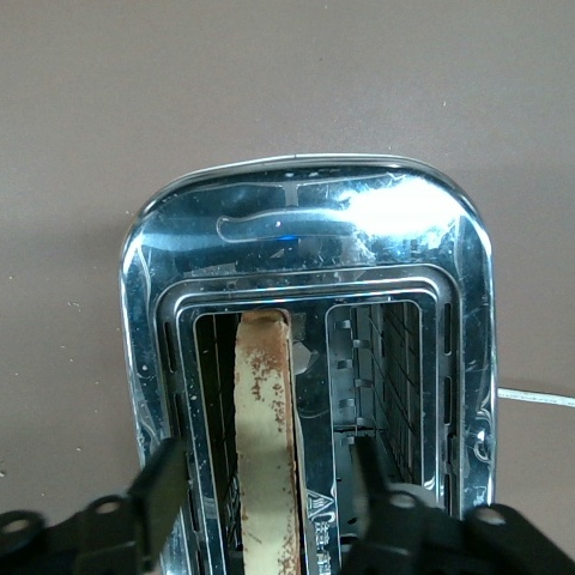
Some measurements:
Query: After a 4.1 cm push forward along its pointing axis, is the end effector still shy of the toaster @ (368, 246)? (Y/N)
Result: N
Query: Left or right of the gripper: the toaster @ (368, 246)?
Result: right
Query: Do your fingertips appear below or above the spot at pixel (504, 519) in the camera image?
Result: above
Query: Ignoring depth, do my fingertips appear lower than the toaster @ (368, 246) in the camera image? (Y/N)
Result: Y
